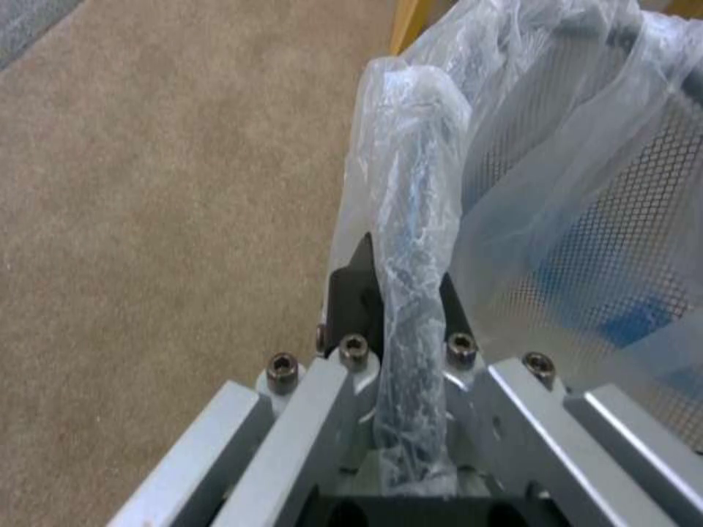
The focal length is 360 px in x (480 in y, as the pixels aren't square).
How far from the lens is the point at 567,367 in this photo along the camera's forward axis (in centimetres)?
22.4

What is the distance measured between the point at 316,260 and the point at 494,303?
36.4 cm

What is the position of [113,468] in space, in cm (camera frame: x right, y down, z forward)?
(-24.0, 15.4, 35.7)

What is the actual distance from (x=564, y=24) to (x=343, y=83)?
697 millimetres

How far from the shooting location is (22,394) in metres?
0.356

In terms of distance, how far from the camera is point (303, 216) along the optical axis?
1.918ft

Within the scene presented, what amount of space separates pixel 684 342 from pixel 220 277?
46.4 centimetres

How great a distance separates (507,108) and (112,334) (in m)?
0.442

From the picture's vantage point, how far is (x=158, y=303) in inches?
17.43

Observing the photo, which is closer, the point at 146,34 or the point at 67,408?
the point at 67,408

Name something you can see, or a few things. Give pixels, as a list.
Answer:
- clear liner [409, 241]

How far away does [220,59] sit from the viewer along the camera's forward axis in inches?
26.47

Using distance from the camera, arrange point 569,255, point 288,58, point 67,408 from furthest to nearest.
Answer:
point 288,58 > point 67,408 > point 569,255

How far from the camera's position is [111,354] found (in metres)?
0.400

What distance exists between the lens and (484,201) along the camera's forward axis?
0.610ft

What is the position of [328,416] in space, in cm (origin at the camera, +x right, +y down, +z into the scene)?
(-0.5, 2.4, 7.6)

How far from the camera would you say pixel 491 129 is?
0.158m

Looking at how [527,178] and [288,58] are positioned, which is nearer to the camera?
[527,178]
